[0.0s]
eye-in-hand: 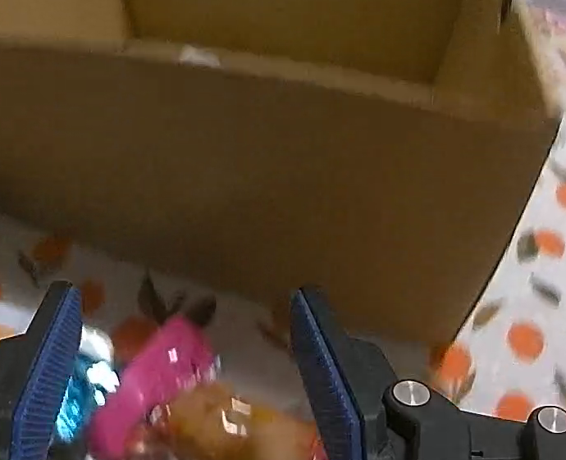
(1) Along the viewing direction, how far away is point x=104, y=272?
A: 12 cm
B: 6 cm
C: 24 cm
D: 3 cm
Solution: C
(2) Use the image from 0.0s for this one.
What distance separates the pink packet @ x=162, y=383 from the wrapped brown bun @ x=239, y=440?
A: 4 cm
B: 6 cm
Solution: A
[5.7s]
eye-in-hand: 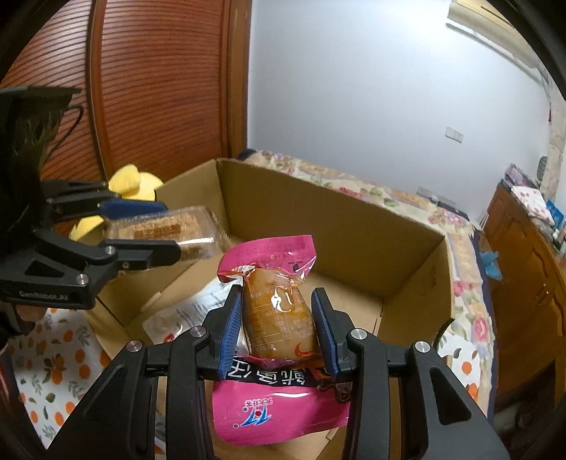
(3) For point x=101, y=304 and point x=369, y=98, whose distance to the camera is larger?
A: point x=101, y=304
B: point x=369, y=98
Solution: B
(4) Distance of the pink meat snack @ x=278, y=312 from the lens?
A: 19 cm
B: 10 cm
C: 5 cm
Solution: B
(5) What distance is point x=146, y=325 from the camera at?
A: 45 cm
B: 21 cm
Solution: B
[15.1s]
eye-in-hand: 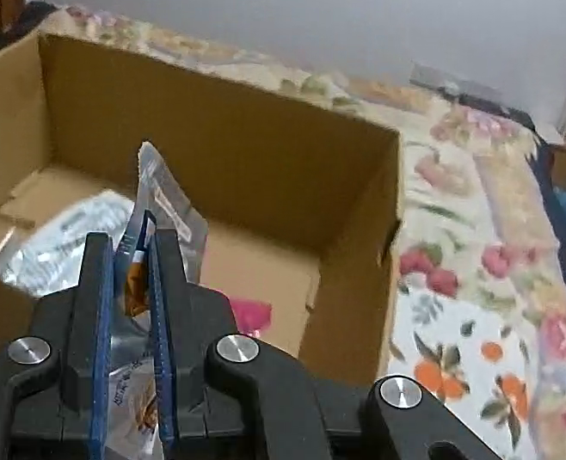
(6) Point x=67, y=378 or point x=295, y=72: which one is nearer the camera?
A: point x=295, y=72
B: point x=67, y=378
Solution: B
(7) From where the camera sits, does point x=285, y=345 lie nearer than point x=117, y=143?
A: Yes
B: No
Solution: A
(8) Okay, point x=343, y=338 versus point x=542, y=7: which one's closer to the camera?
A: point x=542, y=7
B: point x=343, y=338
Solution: B
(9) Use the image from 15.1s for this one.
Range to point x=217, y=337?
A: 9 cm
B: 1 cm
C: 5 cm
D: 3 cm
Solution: A
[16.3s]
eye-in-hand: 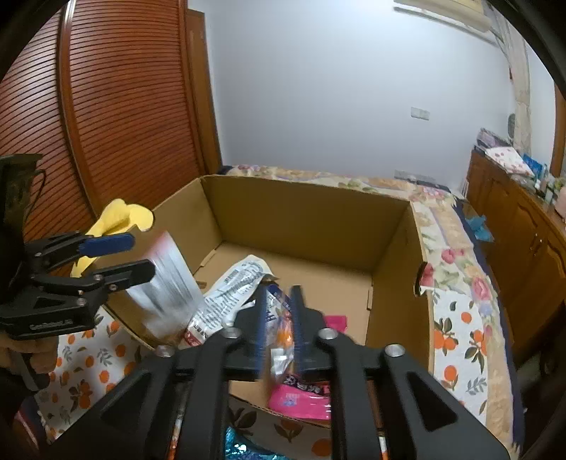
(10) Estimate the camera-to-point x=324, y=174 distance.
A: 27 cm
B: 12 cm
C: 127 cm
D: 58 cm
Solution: C
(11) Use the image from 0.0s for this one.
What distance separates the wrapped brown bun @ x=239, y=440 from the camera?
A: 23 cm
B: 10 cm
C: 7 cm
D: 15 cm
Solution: D
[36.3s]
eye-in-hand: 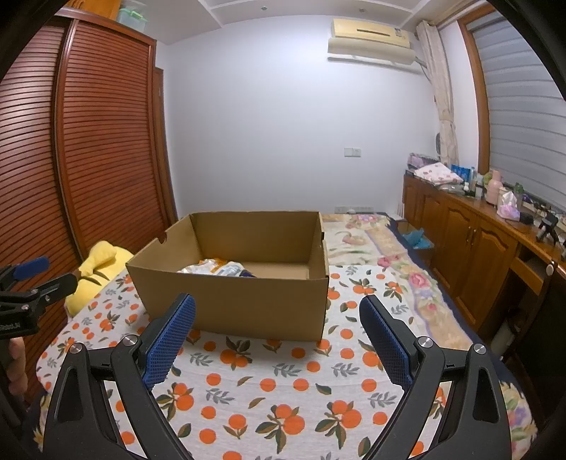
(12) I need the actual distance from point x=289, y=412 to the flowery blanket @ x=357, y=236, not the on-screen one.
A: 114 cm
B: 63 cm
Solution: A
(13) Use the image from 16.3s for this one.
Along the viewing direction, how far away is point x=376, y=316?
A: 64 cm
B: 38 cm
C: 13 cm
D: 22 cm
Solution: D
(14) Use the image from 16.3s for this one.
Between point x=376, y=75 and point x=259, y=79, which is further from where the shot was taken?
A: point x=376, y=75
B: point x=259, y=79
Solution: B
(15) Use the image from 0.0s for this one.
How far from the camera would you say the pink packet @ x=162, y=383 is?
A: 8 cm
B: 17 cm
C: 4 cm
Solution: B
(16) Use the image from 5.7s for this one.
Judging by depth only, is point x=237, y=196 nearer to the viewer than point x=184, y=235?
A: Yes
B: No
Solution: B
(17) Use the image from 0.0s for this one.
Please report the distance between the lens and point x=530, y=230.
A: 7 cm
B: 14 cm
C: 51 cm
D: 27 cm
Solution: D
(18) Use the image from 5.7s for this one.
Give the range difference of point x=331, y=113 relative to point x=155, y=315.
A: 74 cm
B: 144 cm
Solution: B
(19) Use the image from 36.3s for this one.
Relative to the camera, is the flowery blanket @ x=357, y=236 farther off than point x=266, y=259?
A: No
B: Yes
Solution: B
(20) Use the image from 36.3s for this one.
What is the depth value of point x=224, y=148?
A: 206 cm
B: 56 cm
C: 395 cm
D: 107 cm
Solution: A
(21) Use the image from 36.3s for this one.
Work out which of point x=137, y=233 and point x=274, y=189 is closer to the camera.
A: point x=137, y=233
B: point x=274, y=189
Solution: A
